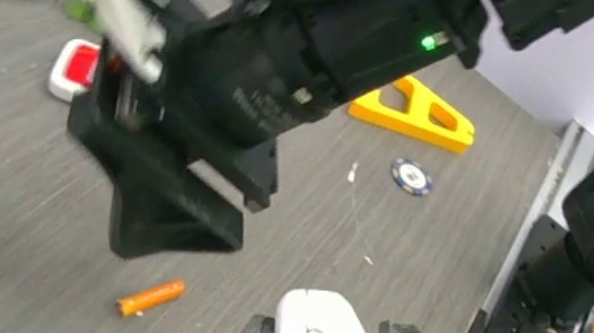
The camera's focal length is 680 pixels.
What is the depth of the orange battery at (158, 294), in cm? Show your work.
Physical size ≈ 4.1 cm
Opposite edges: (120, 309), (183, 286)
Size in pixels = sqrt((183 - 120)^2 + (309 - 286)^2) = 67 px
Distance = focal length * physical size / size in pixels = 680 * 4.1 / 67 = 41.6 cm
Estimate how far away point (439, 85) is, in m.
0.723
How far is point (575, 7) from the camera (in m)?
0.235
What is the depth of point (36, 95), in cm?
46.9
